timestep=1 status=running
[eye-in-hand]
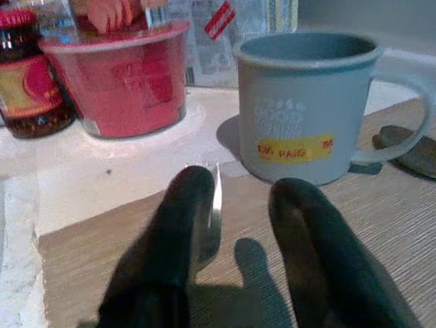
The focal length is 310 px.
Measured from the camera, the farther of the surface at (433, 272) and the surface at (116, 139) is the surface at (116, 139).
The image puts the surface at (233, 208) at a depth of 185 millimeters.
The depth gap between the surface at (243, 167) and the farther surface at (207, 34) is 108 millimeters.
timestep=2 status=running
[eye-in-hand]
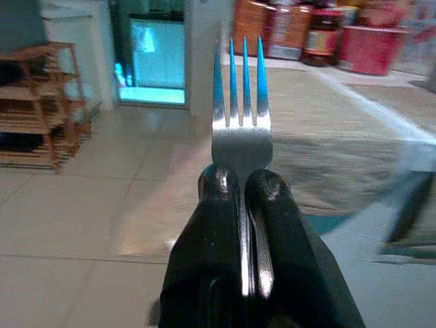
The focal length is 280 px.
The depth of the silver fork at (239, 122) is 117 millimeters.
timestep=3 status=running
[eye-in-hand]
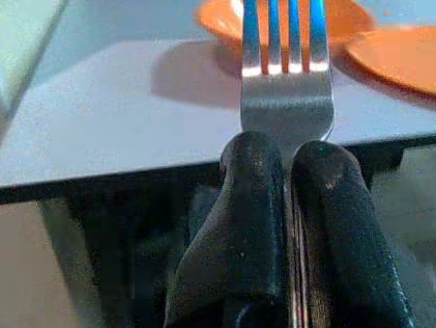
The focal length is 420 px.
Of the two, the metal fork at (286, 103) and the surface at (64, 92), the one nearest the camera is the metal fork at (286, 103).
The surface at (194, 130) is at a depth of 328 millimeters.
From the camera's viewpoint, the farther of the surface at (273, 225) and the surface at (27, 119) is the surface at (27, 119).
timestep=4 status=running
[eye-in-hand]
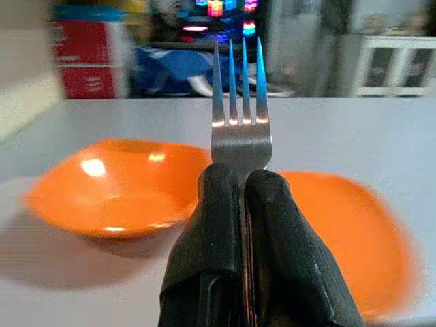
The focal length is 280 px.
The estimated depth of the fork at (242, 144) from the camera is 119 millimeters.
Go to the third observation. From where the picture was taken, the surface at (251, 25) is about 125 millimeters away.
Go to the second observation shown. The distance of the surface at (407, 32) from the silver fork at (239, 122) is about 584 millimeters.
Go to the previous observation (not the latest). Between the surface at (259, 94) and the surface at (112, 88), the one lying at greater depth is the surface at (112, 88).
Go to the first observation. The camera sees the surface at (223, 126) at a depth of 284 millimeters.
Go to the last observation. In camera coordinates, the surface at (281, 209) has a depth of 71 millimeters.
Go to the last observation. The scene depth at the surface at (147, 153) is 369 millimeters.
